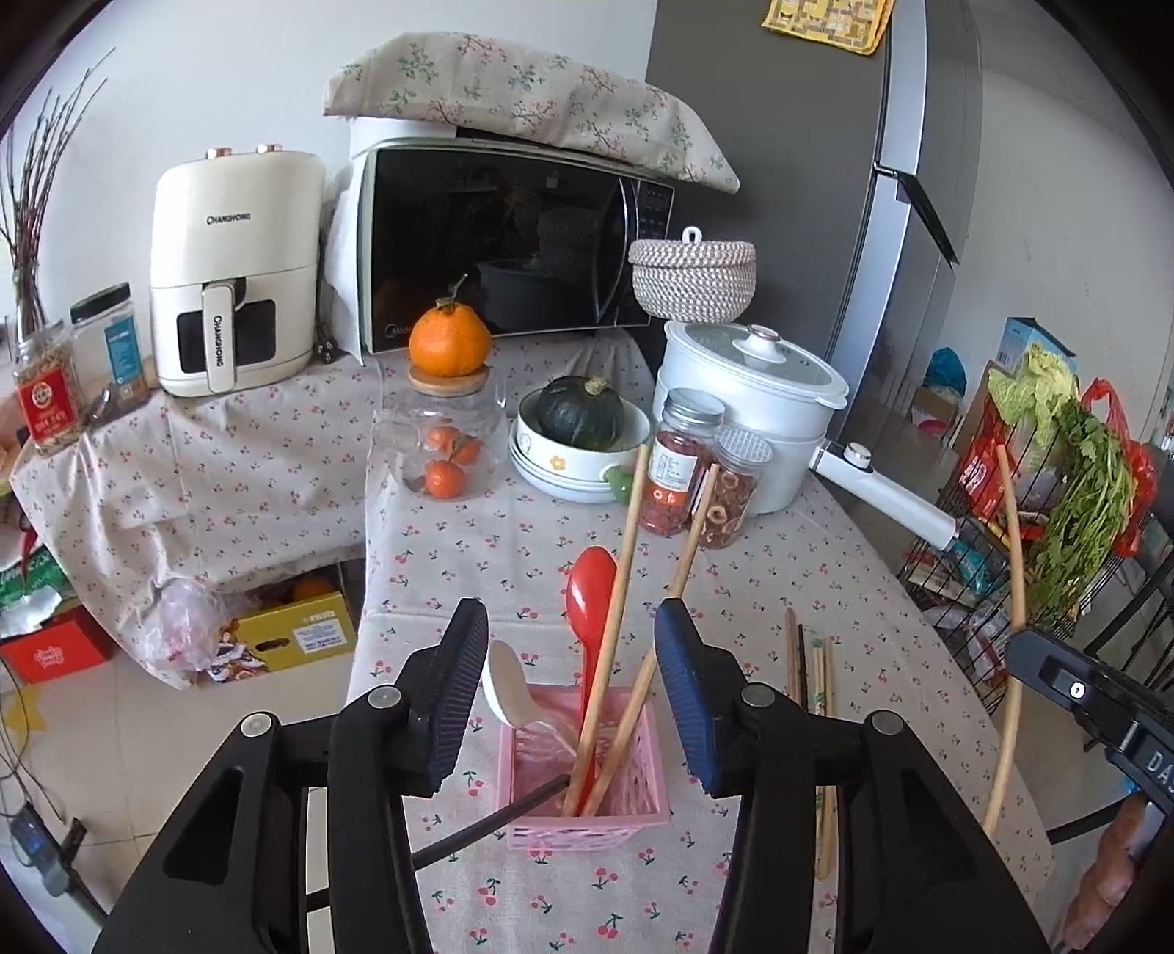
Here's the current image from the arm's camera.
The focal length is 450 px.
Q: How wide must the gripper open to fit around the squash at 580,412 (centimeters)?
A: Something like 9.7 cm.
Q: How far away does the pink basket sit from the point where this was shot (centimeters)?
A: Roughly 25.7 cm.
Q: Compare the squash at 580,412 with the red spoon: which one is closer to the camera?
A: It looks like the red spoon is nearer.
